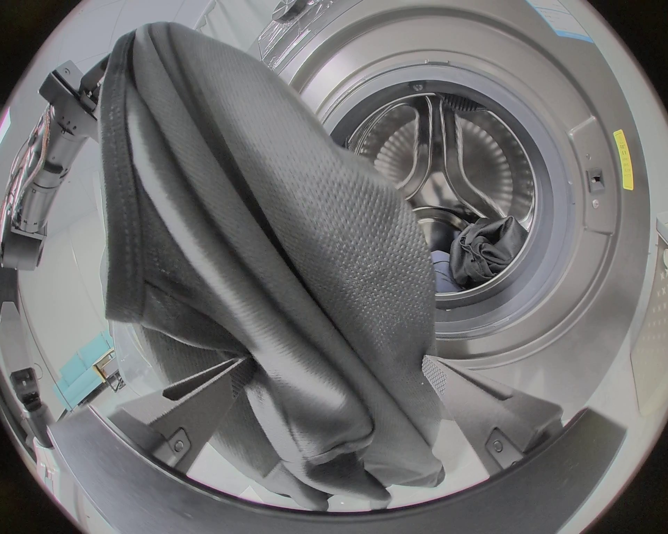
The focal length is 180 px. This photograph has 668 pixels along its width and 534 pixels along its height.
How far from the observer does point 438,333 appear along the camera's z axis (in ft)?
0.728

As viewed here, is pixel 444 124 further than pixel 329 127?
Yes

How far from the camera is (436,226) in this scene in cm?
43.0

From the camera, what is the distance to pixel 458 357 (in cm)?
21.8

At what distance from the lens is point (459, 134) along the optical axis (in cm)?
28.7

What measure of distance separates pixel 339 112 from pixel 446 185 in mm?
320

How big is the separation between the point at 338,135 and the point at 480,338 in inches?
12.45

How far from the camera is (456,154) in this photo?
31.1 cm

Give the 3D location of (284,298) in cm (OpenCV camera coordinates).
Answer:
(-1.9, 1.2, 6.8)

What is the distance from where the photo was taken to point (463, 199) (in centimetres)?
34.8

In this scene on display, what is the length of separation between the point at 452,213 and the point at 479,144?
0.174 m

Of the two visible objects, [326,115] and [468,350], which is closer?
[326,115]

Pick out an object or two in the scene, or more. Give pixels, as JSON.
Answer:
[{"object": "cloth", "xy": [279, 244]}]

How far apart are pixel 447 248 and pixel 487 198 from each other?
0.565 ft

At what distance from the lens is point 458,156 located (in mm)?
310

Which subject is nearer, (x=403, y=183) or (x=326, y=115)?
(x=326, y=115)

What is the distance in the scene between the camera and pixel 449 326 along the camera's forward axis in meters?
0.215

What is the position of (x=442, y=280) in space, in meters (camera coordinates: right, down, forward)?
(0.197, 0.025, 0.299)
